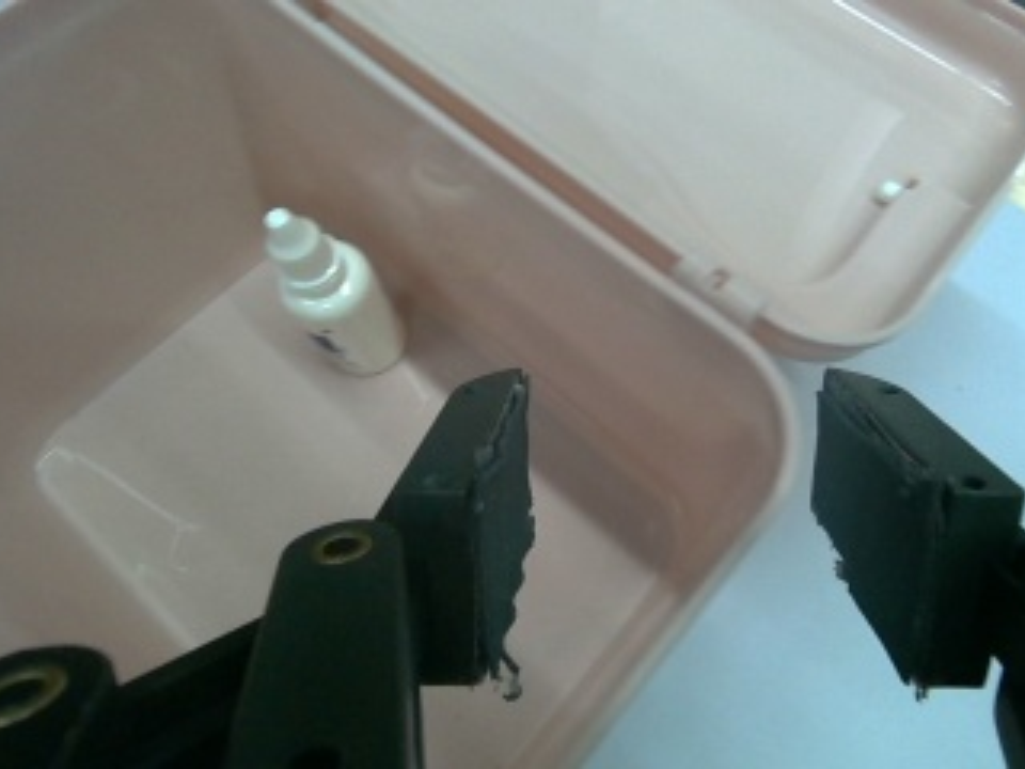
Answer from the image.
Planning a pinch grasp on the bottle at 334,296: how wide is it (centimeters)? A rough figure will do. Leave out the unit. 3
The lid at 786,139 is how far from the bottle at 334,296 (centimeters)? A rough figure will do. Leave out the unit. 15
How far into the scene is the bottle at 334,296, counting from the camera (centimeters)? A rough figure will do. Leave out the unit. 22
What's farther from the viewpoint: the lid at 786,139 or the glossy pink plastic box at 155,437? glossy pink plastic box
